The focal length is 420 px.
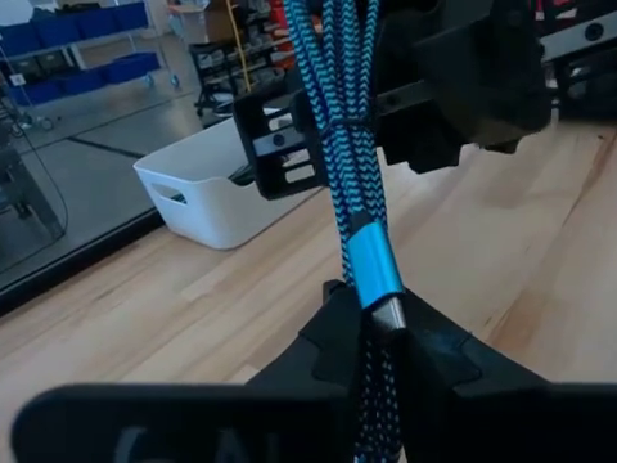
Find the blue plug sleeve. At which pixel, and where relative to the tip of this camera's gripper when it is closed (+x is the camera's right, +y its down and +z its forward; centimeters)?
(374, 272), offset (-0.2, -1.1, -0.9)

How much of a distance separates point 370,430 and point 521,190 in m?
0.407

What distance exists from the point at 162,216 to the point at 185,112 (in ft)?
13.735

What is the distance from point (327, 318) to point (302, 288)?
278mm

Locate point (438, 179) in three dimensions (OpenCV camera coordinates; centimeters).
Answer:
(15.4, -6.1, 48.1)

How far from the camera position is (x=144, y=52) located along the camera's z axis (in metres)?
4.347

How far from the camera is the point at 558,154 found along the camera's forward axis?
0.478 m

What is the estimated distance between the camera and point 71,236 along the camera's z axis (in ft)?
8.217

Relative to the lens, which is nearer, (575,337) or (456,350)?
(456,350)

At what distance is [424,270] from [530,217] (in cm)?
12.7

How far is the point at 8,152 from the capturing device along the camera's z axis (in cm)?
273.0

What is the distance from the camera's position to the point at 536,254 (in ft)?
1.102

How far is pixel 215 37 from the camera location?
11.078ft

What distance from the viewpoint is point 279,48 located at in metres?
4.346

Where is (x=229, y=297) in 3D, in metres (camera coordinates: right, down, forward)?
(-0.068, 0.058, 0.369)

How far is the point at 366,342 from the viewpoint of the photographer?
9.3 cm

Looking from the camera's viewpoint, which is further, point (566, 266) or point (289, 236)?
point (289, 236)

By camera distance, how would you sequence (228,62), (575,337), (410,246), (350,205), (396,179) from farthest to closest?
(228,62)
(396,179)
(410,246)
(575,337)
(350,205)
